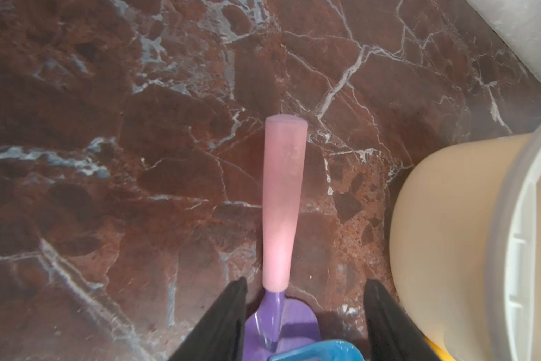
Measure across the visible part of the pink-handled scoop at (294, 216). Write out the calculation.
Real size: about 14.7 cm
Edges: (280, 352), (304, 120)
Apparent size = sqrt((304 - 280)^2 + (352 - 120)^2) = 233 px
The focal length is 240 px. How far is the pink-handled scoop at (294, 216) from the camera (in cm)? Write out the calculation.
Distance from the camera = focal length * real size / apparent size = 240 * 14.7 / 233 = 15.1 cm
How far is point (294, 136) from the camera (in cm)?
13.2
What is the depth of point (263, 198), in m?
0.143
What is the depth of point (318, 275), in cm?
18.1
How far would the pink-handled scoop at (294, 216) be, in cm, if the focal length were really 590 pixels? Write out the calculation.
Distance from the camera = focal length * real size / apparent size = 590 * 14.7 / 233 = 37.2 cm
